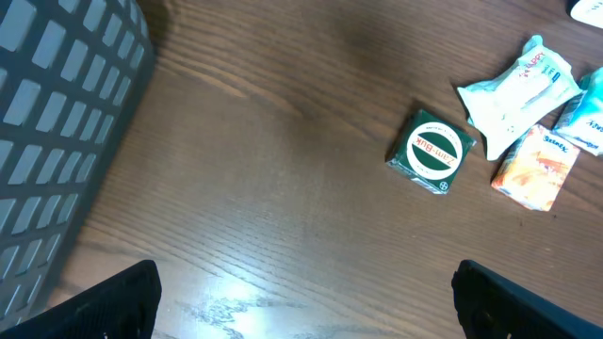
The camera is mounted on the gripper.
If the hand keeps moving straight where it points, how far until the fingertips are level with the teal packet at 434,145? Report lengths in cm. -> roughly 20.7 cm
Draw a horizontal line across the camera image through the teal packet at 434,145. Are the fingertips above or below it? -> below
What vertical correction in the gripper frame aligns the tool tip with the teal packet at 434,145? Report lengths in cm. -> down by 3.7 cm
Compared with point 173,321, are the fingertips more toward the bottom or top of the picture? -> top
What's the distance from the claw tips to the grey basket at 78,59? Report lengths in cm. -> roughly 20.7 cm
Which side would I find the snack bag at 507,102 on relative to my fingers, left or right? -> right
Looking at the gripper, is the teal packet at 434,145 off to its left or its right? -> right
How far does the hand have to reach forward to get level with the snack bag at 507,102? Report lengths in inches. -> roughly 9.1 in
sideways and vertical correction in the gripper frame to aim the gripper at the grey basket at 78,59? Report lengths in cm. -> left by 14.6 cm and up by 5.0 cm
